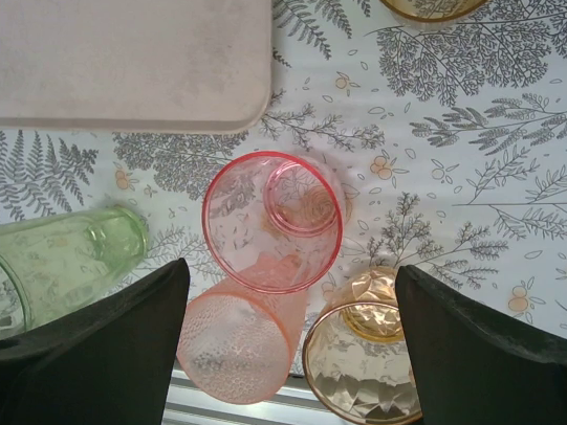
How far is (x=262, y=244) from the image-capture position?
296mm

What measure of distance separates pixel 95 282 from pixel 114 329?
234 millimetres

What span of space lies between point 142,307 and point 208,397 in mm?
324

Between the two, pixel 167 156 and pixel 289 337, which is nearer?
pixel 289 337

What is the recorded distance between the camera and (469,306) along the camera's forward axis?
100 millimetres

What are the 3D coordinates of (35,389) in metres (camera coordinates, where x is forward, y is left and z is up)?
(0.063, 0.038, -0.027)

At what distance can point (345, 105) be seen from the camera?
29.5 centimetres

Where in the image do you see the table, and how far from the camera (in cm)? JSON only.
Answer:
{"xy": [483, 179], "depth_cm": 28.1}

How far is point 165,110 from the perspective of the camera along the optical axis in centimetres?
33.1

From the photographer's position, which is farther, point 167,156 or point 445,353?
point 167,156

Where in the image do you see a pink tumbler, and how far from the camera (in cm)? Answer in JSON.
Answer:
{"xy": [271, 221], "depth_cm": 32.9}

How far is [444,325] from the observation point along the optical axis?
3.88 inches

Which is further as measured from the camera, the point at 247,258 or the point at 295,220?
the point at 295,220

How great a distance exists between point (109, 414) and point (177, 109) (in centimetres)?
27.5

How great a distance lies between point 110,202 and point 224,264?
173mm

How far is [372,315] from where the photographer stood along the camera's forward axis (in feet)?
1.045

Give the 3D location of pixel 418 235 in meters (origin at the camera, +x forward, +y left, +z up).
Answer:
(0.302, -0.100, -0.017)

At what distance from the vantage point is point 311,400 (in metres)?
0.359

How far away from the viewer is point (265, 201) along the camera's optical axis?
0.325 metres
